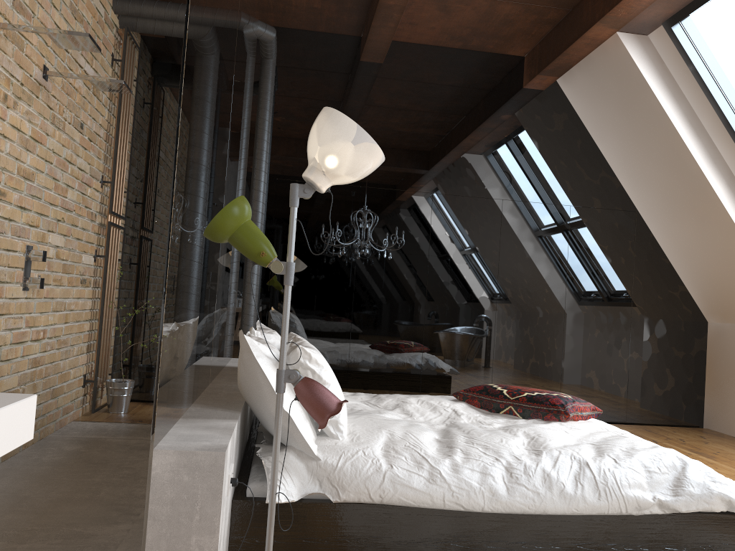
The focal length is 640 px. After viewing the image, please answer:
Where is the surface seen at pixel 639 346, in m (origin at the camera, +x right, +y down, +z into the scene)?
(2.57, 0.67, 6.00)

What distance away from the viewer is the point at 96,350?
471 cm

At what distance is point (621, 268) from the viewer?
6009 mm

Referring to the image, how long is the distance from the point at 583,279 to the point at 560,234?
18.9 inches

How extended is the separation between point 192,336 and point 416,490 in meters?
1.05

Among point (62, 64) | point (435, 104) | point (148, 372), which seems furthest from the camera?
point (435, 104)

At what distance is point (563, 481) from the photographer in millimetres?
2534

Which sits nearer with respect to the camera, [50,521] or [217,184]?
[50,521]

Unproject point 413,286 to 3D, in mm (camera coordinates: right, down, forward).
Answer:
(418, 100, 5746)

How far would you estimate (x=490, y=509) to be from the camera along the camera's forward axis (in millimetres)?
2463

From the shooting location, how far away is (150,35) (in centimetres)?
550

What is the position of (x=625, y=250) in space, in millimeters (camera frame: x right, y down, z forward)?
(2440, -234, 6020)

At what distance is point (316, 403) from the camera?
6.48 ft

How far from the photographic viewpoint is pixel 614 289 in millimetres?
5992

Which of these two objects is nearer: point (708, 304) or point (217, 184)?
point (217, 184)

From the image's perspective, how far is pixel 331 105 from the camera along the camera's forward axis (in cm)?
570

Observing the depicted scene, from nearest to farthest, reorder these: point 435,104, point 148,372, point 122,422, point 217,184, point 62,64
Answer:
1. point 217,184
2. point 62,64
3. point 122,422
4. point 148,372
5. point 435,104

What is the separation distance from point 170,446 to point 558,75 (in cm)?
489

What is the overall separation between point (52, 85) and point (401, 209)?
3021 millimetres

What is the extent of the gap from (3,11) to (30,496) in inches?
88.0

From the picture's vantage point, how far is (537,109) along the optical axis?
5956mm

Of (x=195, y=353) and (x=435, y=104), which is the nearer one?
(x=195, y=353)

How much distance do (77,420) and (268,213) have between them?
2.25 meters
